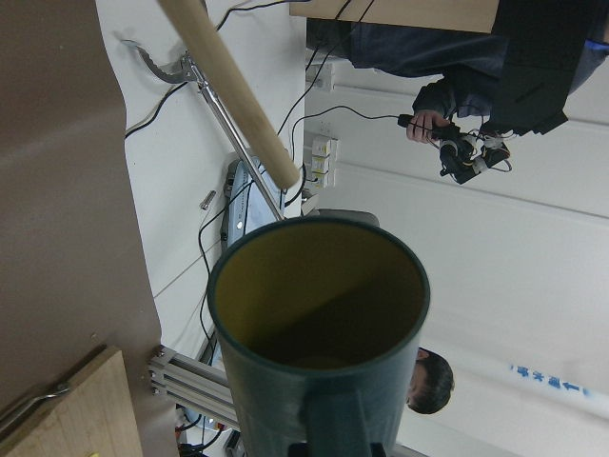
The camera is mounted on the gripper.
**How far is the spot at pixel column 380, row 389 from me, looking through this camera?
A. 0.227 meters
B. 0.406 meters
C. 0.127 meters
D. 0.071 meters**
C. 0.127 meters

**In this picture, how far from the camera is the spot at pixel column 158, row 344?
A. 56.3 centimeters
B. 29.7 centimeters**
A. 56.3 centimeters

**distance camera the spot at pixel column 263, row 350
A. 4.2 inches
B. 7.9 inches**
B. 7.9 inches

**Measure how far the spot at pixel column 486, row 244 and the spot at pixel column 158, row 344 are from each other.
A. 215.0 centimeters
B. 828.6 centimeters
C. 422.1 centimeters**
A. 215.0 centimeters

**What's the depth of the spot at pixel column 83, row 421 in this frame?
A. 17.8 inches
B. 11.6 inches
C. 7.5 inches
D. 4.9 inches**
A. 17.8 inches

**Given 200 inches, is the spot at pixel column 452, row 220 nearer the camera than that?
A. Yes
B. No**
A. Yes

